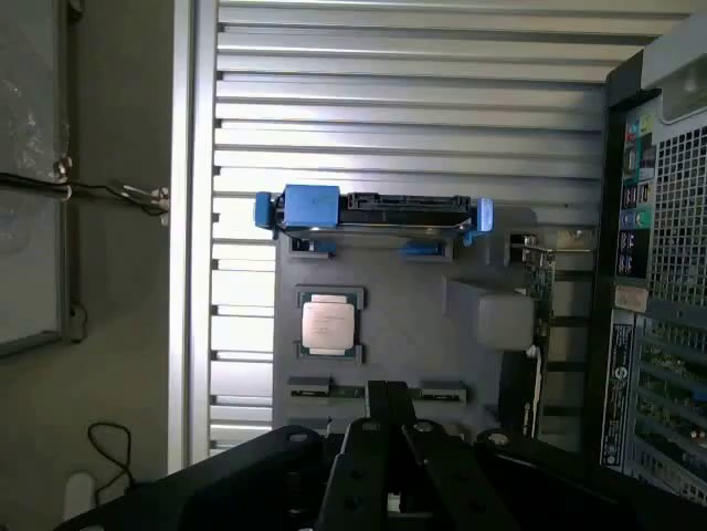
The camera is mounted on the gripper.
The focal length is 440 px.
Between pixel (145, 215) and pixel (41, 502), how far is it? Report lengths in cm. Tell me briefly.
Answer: The 3D distance between pixel (41, 502) and pixel (145, 215) comes to 91 centimeters.
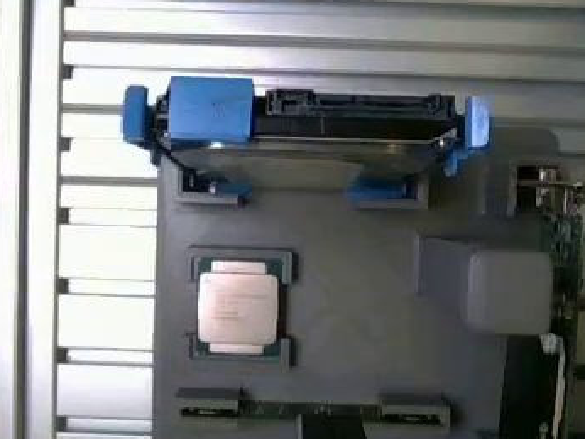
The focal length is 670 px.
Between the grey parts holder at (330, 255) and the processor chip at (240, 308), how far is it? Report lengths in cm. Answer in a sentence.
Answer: The 3D distance between the processor chip at (240, 308) and the grey parts holder at (330, 255) comes to 6 centimeters.
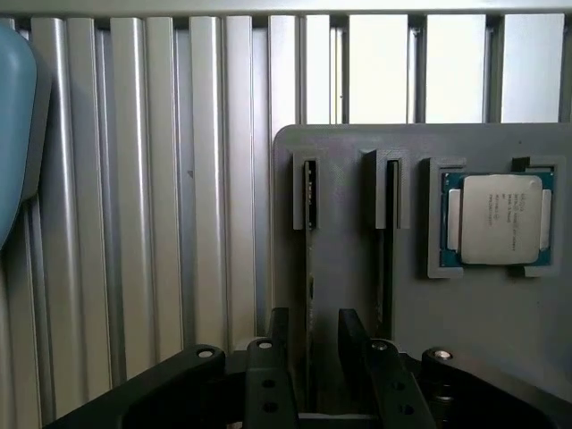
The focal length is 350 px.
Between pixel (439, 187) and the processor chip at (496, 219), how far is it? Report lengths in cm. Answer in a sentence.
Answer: The 3D distance between the processor chip at (496, 219) and pixel (439, 187) comes to 3 centimeters.
